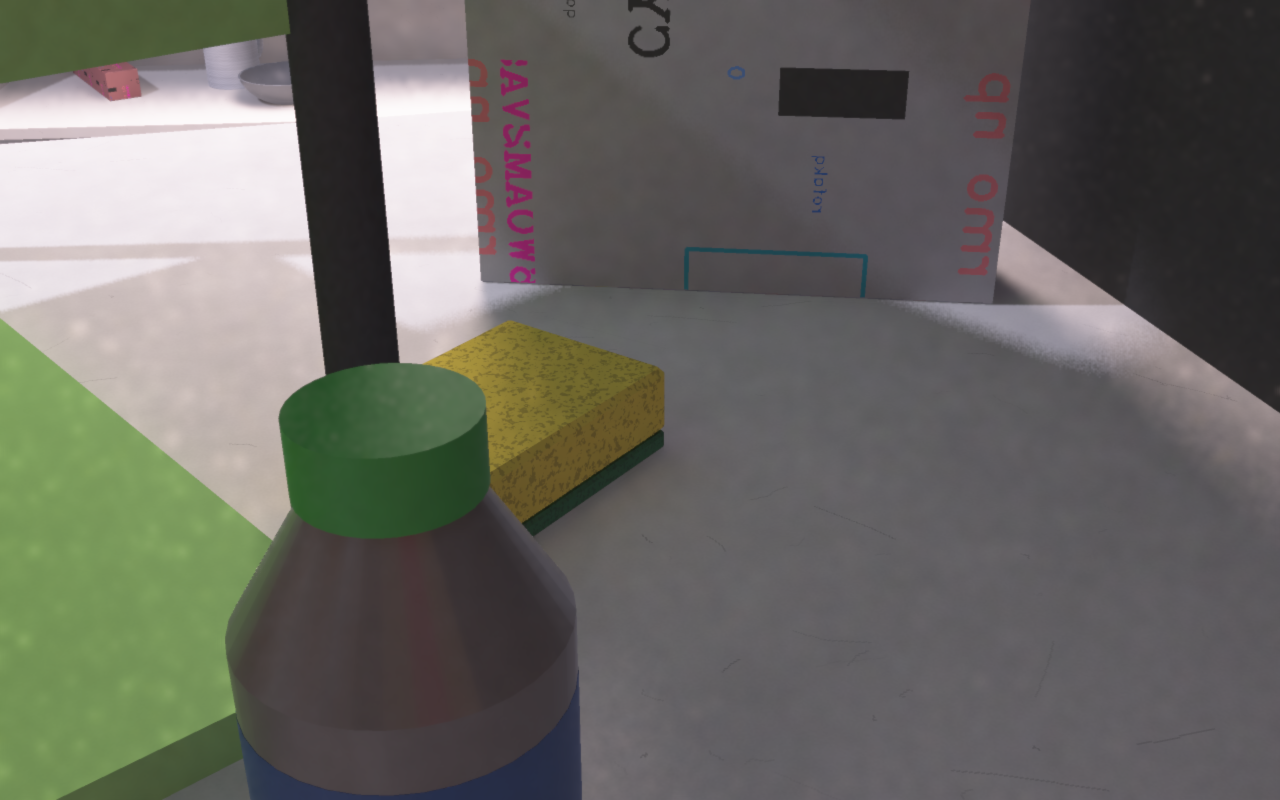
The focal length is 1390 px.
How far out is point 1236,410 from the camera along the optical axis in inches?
18.20

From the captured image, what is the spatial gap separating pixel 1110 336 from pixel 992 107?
0.095m

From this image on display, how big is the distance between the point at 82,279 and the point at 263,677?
409 millimetres

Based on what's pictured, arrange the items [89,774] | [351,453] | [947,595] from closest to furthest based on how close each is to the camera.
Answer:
[351,453] → [89,774] → [947,595]

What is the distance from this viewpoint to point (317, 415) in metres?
0.201

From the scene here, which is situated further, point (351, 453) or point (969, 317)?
point (969, 317)

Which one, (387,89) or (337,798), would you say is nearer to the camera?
(337,798)

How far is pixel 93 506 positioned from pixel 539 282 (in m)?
0.219

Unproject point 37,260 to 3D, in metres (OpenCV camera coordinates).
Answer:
(-0.252, -0.058, 0.582)

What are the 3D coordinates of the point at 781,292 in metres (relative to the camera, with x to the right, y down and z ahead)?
(0.056, -0.042, 0.547)

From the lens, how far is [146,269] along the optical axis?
57.3 cm

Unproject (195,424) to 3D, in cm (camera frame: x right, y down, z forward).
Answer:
(-14.5, 0.8, 45.4)

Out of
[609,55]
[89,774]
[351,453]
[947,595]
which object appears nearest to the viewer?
[351,453]

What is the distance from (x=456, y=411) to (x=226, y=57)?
1869 mm

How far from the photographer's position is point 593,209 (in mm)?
540

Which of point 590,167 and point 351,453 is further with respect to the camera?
point 590,167

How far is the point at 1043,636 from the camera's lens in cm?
35.3

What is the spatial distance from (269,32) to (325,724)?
131 mm

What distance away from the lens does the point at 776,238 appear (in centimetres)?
53.7

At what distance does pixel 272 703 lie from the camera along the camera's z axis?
201 mm

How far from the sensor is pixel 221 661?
0.324 metres

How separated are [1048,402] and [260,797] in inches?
12.79

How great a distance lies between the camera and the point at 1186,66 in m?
0.486
